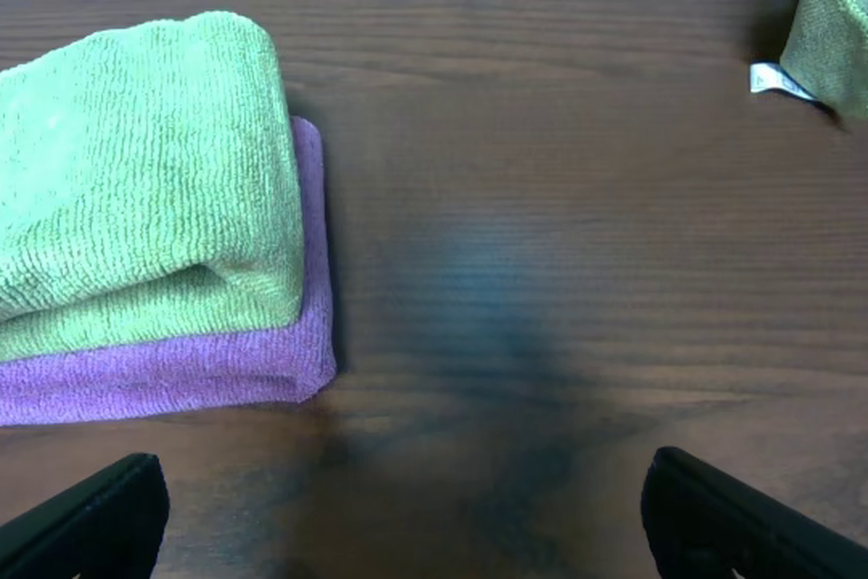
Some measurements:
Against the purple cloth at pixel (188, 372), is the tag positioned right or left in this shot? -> right
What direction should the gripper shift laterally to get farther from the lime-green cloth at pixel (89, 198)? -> right
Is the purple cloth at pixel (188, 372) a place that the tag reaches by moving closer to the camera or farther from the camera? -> closer
